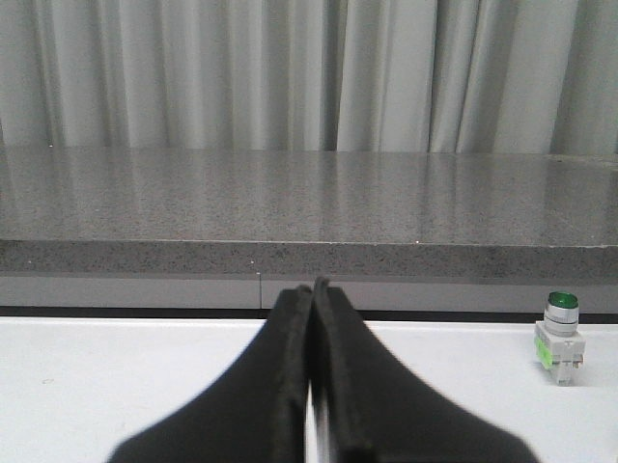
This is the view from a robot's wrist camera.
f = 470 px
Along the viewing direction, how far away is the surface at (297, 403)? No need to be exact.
Roughly 8 centimeters from the viewpoint.

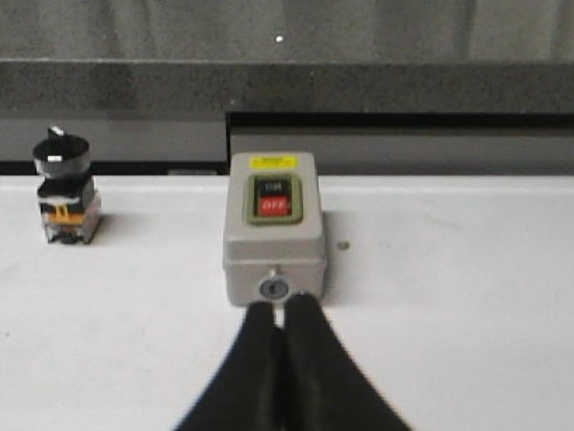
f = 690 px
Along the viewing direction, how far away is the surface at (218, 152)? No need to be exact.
Roughly 54 centimeters from the viewpoint.

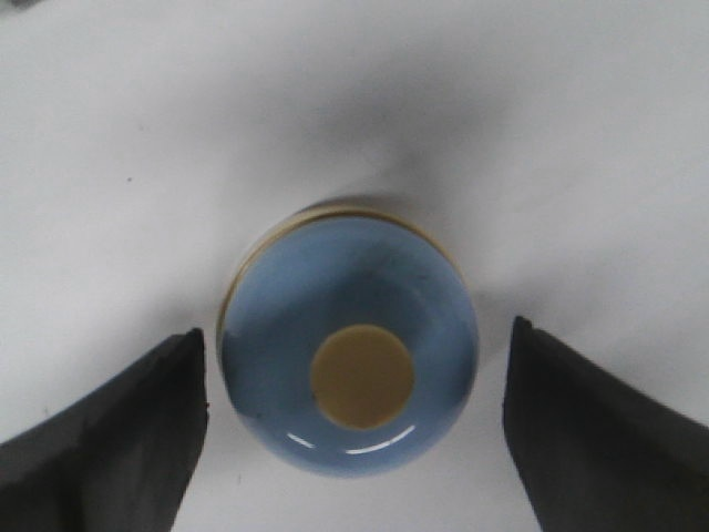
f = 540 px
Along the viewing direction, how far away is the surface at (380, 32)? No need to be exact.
Roughly 14 centimeters from the viewpoint.

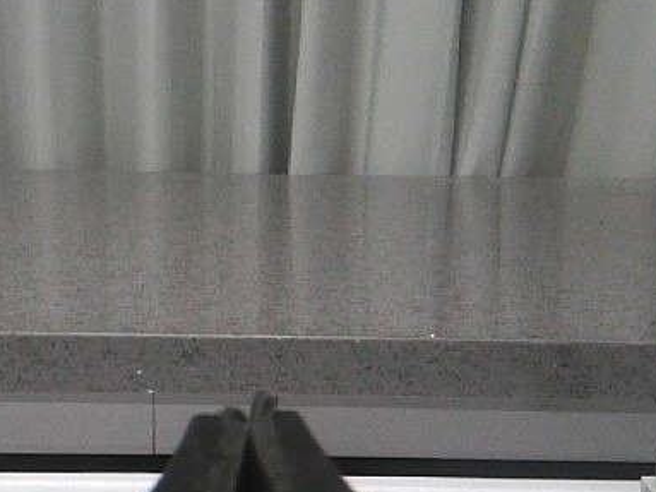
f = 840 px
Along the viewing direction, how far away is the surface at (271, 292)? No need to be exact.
Roughly 61 centimeters from the viewpoint.

